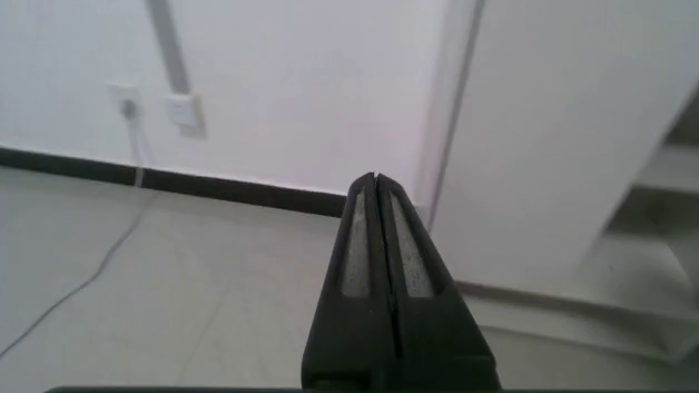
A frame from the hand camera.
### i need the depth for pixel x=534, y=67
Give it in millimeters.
About 348 mm

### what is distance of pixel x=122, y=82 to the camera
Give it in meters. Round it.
About 0.72 m

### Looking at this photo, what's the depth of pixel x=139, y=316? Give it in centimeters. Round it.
About 64 cm

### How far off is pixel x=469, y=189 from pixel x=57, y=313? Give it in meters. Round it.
About 0.74 m

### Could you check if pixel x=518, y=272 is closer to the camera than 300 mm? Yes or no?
No

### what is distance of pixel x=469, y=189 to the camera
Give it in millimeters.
About 449 mm

